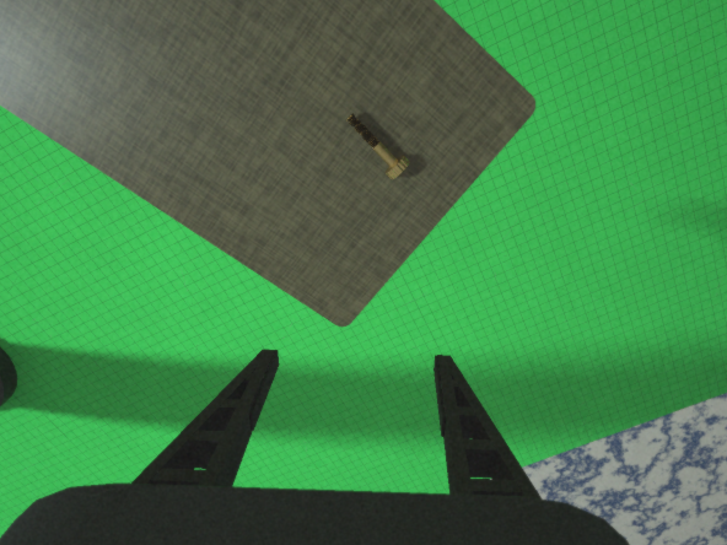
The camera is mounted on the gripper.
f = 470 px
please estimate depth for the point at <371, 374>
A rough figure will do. 44 centimetres from the camera.
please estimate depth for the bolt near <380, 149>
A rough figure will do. 35 centimetres from the camera.
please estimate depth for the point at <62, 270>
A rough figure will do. 40 centimetres from the camera.
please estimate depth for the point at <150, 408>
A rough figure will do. 46 centimetres from the camera.
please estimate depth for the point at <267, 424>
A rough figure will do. 47 centimetres from the camera.
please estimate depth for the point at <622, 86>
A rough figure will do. 34 centimetres from the camera.
